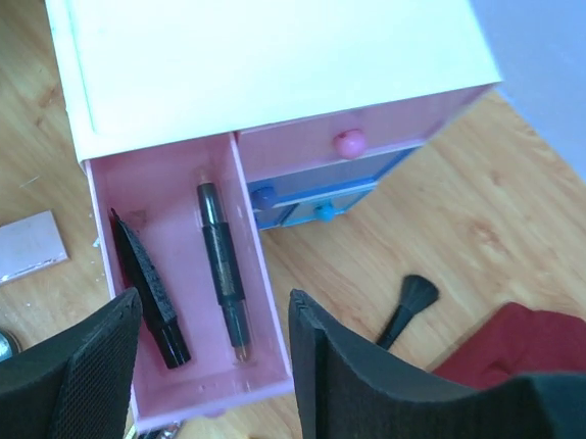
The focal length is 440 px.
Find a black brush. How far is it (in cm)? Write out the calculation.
Position in the image: (140, 271)
Endpoints: (115, 211), (180, 364)
Size in pixels = sqrt((180 - 115)^2 + (364 - 211)^2) = 166 px
Real size ≈ 9.6 cm
Depth = focal length * real size / size in pixels = 440 * 9.6 / 166 = 25.4 cm
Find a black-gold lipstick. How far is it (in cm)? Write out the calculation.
Position in the image: (214, 227)
Endpoints: (205, 182), (245, 361)
Size in pixels = sqrt((245 - 205)^2 + (361 - 182)^2) = 183 px
Real size ≈ 11.1 cm
Depth = focal length * real size / size in pixels = 440 * 11.1 / 183 = 26.7 cm
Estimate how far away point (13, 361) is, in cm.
8.5
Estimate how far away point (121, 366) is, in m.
0.120
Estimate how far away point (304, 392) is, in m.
0.115
